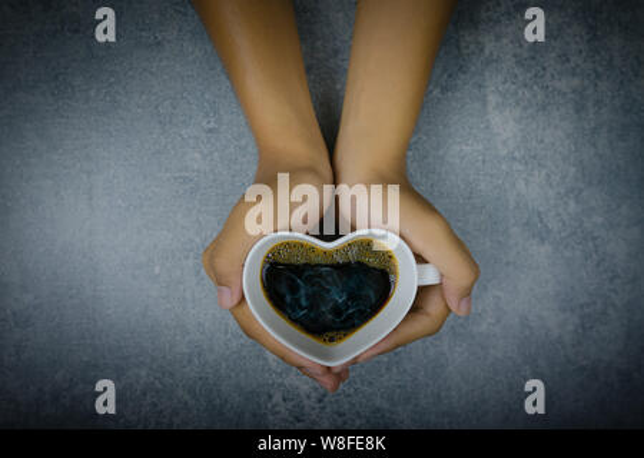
Prompt: The white heart-shaped mug at x=365, y=331 nearer to the lens than the spot at x=99, y=335? Yes or no?
Response: yes

Prompt: The spot at x=33, y=276 nearer to the lens than the spot at x=461, y=294? Yes or no?
Response: no

Prompt: What distance is the spot at x=9, y=278 from the camera at? Report lengths in inches.
Response: Seen from the camera, the spot at x=9, y=278 lies at a depth of 16.2 inches.

Prompt: What is the distance between the spot at x=9, y=278 and the white heart-shaped mug at x=365, y=331, measured point to point? Report lengths in inches.
Response: Measured in 3D, the distance from the spot at x=9, y=278 to the white heart-shaped mug at x=365, y=331 is 13.1 inches.

Prompt: Can you estimate how far the spot at x=461, y=294 is from the spot at x=33, y=276? Report lengths in inches.
Response: The 3D distance between the spot at x=33, y=276 and the spot at x=461, y=294 comes to 14.8 inches.

